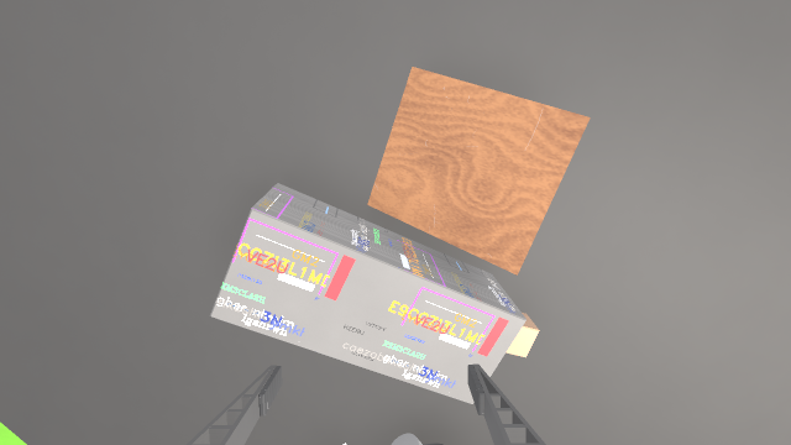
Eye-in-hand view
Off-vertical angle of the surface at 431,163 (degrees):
57
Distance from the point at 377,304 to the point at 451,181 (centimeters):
8.8
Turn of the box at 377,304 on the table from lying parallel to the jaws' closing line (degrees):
26
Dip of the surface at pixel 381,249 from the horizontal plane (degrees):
90
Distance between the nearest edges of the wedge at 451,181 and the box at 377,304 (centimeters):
1.1
